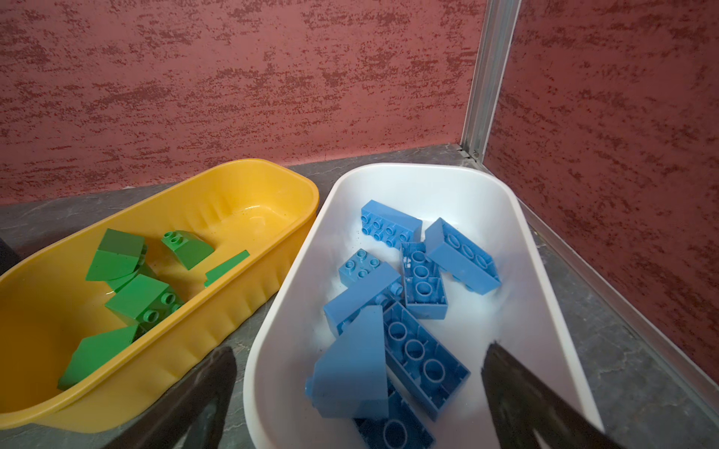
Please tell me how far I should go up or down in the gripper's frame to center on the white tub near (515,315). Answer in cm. down 4.9 centimetres
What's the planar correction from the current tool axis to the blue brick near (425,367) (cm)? right 4.6 centimetres / down 6.5 centimetres
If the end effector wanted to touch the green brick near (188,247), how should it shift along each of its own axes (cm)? left 17.2 centimetres / down 5.8 centimetres / forward 16.4 centimetres
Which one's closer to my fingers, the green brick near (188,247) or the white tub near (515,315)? the white tub
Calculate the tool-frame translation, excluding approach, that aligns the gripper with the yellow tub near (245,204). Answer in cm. left 14.0 centimetres / down 4.8 centimetres
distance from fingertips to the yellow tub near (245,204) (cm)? 28.6 centimetres
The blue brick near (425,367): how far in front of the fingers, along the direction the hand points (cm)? 4.2 centimetres
